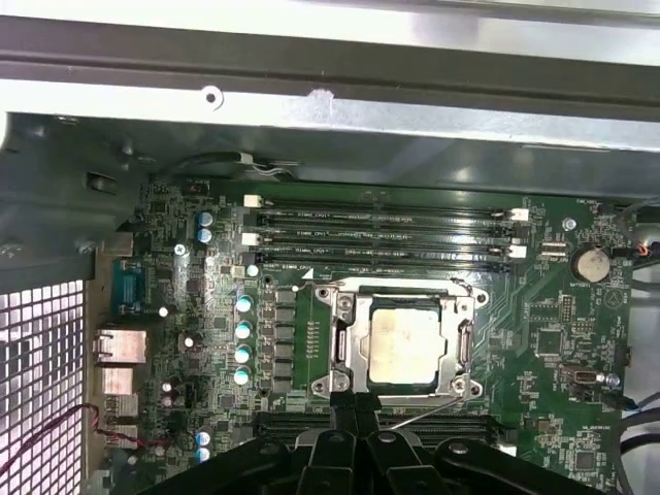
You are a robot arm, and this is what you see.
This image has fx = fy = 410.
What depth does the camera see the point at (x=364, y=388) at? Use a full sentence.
Relative to the camera, the point at (x=364, y=388) sits at a depth of 23.4 cm.
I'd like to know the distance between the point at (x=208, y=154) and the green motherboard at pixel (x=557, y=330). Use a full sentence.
Measured point to point, the point at (x=208, y=154) and the green motherboard at pixel (x=557, y=330) are 22.6 cm apart.
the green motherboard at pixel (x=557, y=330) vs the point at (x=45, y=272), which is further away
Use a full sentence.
Between the point at (x=45, y=272) and the green motherboard at pixel (x=557, y=330), the one that lies farther from the camera is the green motherboard at pixel (x=557, y=330).
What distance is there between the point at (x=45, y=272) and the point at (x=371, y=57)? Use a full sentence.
Measured in 3D, the distance from the point at (x=45, y=272) to the point at (x=371, y=57) is 15.8 cm.
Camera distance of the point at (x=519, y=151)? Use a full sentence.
The range from the camera to the point at (x=519, y=151) is 14.5 cm.
